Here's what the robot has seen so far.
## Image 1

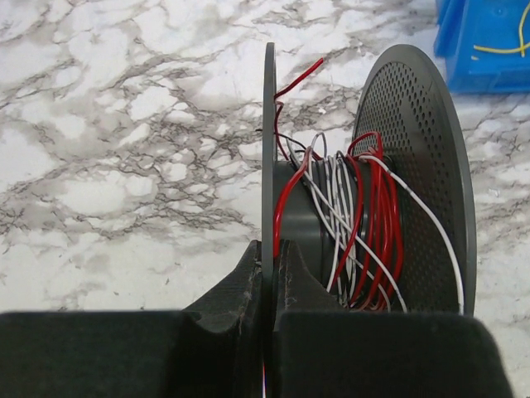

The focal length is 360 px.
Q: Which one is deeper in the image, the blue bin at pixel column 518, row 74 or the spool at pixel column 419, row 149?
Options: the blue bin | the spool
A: the blue bin
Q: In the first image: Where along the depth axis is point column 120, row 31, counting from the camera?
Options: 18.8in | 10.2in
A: 18.8in
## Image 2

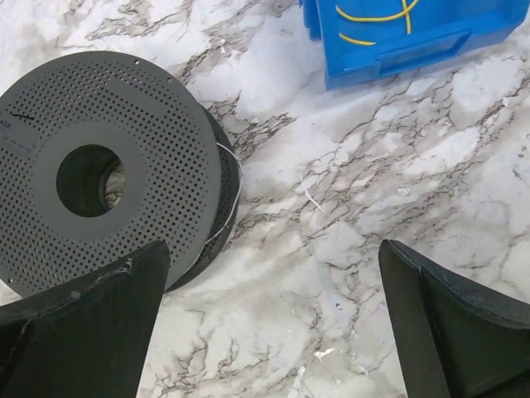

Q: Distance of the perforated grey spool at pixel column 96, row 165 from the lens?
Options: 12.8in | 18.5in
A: 12.8in
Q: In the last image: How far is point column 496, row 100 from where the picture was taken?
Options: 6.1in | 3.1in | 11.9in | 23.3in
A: 11.9in
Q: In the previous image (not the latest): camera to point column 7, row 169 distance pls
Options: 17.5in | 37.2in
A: 17.5in
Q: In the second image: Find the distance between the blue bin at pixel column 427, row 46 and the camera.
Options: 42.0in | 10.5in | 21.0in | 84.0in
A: 10.5in
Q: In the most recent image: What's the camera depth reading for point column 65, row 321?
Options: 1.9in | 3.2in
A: 3.2in
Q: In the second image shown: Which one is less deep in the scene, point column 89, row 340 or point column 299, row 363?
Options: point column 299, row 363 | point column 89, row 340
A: point column 89, row 340
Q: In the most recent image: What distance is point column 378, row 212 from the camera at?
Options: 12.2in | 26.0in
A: 12.2in
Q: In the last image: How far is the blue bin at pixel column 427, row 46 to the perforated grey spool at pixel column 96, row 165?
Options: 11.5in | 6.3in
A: 11.5in
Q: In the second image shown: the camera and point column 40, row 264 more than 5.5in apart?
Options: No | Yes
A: Yes
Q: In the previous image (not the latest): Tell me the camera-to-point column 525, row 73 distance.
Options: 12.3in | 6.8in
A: 12.3in
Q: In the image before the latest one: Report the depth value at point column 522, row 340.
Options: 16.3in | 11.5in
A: 11.5in
